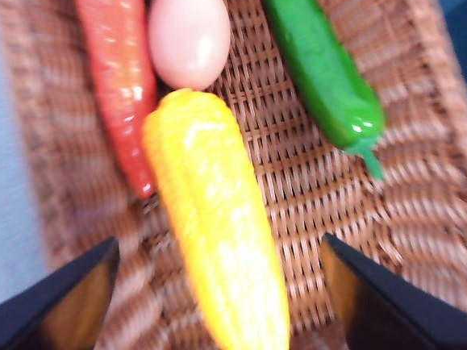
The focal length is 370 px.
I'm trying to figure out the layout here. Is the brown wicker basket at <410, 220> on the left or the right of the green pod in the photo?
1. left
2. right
2.
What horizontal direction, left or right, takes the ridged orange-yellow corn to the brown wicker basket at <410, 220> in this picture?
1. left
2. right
2.
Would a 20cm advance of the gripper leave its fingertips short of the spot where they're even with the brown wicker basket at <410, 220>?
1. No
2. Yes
1.
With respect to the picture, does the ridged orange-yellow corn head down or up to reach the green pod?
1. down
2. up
2.
